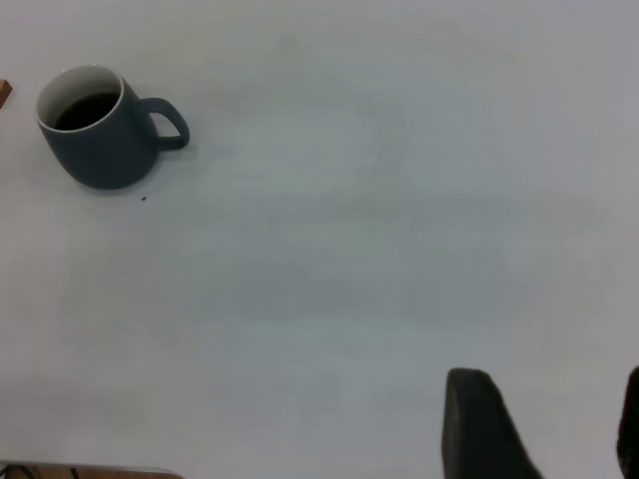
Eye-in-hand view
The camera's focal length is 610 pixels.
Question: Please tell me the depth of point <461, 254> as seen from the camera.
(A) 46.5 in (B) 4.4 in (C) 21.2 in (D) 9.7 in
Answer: C

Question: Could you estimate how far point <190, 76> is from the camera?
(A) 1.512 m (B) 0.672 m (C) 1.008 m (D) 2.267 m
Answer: B

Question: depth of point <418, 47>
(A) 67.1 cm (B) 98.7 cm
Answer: A

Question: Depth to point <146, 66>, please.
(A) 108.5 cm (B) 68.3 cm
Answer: B

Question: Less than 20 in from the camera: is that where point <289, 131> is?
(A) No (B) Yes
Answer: A

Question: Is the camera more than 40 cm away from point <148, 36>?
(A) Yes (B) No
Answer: A

